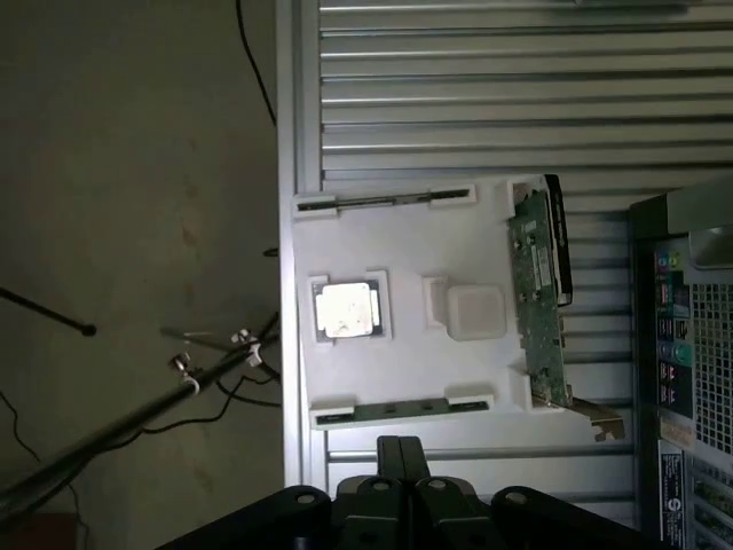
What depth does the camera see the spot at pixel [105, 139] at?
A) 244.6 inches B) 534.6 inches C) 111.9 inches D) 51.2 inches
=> D
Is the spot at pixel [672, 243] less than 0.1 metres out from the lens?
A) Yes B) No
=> B
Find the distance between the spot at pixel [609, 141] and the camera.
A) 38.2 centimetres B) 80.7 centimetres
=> A
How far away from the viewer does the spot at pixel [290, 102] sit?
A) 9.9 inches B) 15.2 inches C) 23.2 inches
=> B
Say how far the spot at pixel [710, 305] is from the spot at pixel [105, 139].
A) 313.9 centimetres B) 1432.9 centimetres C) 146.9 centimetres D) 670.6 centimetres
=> C
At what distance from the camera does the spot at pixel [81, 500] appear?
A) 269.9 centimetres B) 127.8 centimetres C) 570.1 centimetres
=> B
